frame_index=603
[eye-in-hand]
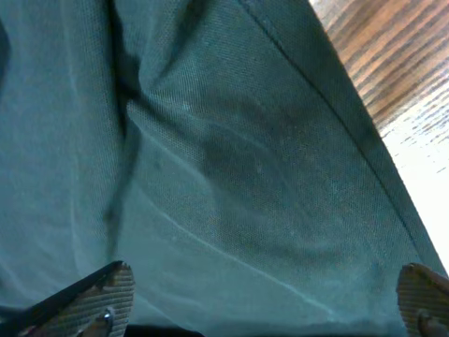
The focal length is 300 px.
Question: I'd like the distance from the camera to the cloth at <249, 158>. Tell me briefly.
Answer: 140 mm.

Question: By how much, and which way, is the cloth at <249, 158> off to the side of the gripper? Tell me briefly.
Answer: From here, 7 mm left.

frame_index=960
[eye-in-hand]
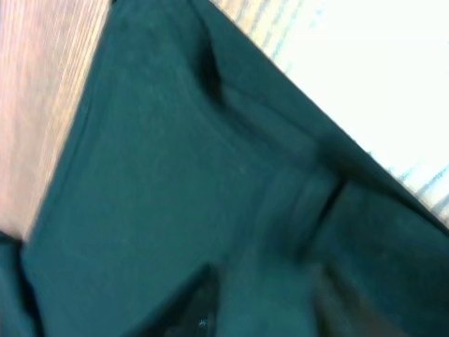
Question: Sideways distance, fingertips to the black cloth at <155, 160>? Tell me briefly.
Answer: For the black cloth at <155, 160>: 78 mm left.

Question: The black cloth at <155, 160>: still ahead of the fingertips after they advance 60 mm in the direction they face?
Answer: Yes

